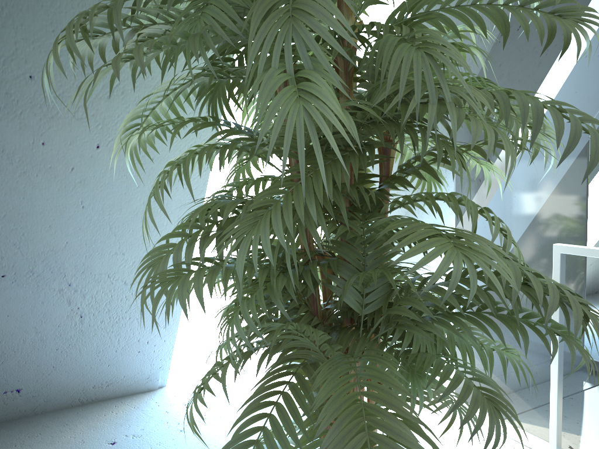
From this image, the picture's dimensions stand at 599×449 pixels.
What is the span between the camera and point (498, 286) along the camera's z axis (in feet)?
2.04

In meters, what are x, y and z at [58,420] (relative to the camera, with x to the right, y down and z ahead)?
(-1.14, 0.92, 2.45)

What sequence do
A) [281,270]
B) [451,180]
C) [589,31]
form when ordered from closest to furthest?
[281,270] < [589,31] < [451,180]

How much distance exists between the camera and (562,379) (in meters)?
1.84

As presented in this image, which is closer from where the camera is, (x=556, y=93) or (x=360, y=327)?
(x=360, y=327)

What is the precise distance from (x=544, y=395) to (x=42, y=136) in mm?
2035

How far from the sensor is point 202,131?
1.84 meters

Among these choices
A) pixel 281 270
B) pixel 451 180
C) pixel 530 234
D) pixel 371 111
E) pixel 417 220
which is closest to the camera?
pixel 371 111

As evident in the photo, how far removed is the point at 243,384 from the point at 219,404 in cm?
25

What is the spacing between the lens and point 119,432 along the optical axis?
231 centimetres

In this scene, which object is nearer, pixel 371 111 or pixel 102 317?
pixel 371 111

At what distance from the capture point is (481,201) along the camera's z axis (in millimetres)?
2233

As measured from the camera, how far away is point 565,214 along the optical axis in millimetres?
1899

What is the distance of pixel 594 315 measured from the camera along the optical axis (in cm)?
77

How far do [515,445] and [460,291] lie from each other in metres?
1.63

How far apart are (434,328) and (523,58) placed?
5.06ft

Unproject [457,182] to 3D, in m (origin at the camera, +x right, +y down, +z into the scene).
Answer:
(0.72, -0.19, 2.35)

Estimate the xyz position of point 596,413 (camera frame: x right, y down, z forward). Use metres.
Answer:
(1.06, 0.67, 1.84)

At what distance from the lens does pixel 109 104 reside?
1.63 metres

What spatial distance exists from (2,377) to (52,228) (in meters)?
0.86

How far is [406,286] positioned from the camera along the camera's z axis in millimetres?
937

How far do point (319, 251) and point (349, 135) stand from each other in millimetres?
238

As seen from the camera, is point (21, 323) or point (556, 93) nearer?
point (556, 93)
